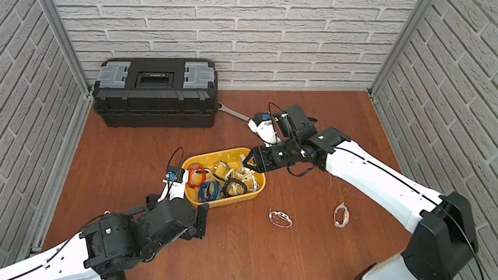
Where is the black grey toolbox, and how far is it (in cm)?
(161, 92), 97.8 cm
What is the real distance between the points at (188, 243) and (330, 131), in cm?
50.8
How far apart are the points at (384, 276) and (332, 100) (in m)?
0.749
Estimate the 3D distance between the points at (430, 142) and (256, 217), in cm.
59.8
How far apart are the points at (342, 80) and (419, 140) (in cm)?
36.6
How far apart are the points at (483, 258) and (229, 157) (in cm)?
70.7
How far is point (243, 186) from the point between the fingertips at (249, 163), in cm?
10.9
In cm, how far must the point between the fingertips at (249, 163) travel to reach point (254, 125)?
11.6
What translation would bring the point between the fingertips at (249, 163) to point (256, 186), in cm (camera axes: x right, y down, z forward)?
2.9, 8.2, 8.9
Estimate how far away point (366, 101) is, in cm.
121.0
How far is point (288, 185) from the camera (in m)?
0.970
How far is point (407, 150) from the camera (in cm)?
106.4
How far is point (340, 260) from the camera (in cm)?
83.0
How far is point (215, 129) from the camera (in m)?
1.104
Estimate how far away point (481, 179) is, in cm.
76.6
